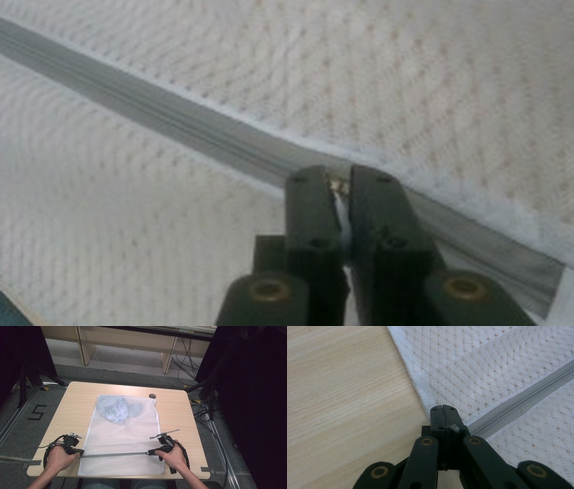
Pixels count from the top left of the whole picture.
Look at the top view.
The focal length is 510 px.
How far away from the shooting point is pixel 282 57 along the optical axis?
6.79 inches

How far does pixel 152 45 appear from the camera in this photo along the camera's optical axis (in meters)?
0.20

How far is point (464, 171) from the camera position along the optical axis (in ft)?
0.42

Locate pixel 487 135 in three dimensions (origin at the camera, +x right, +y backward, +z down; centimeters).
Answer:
(5.0, -12.6, -0.7)

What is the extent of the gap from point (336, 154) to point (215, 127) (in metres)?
0.05

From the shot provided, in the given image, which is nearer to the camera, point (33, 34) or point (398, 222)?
point (398, 222)

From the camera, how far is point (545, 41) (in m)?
0.13

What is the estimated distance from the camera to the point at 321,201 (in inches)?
3.64

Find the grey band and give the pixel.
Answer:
(89, 87)

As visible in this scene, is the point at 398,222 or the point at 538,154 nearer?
the point at 398,222

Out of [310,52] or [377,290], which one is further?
[310,52]

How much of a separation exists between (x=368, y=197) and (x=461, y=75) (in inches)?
2.47

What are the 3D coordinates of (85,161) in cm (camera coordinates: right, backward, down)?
(-7.8, -19.6, 0.0)

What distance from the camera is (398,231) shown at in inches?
3.11

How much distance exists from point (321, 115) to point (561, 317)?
0.09 m

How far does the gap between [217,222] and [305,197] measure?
0.08m

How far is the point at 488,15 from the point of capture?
0.14 m

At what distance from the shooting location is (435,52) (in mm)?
143
